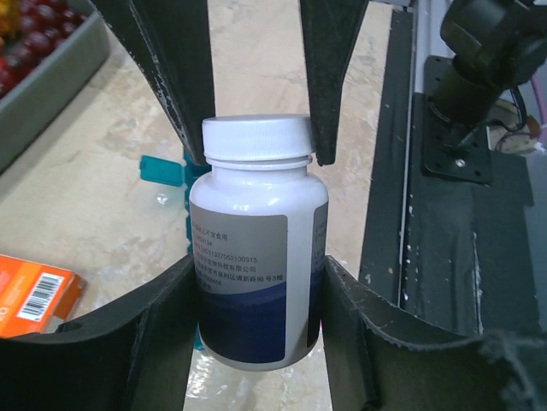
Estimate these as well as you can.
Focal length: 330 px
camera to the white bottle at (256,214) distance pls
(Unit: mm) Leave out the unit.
101
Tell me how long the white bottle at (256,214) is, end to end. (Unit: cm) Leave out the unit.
8.8
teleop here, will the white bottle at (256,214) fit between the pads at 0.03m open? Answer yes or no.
No
